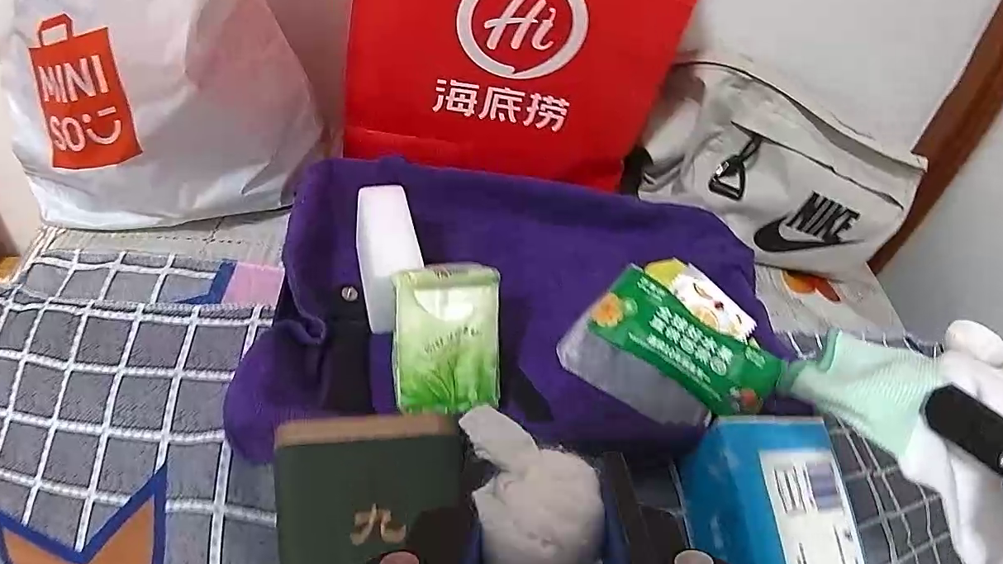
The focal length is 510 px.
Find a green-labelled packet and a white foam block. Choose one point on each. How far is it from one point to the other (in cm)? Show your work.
Green-labelled packet: at (640, 319), depth ≈ 32.3 cm
White foam block: at (387, 240), depth ≈ 26.8 cm
Offset in the image plane ≈ 15.4 cm
Depth offset = 32.3 - 26.8 = 5.5 cm
Straight-line distance = √(offset in the image plane² + depth offset²) = √(15.4² + 5.5²) = 16.4 cm
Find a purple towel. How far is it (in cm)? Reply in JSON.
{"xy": [558, 244], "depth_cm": 38.6}
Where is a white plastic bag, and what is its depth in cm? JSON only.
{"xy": [154, 80], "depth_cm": 18.2}
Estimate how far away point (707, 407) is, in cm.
31.0
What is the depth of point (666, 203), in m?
0.404
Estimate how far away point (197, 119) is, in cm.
22.2
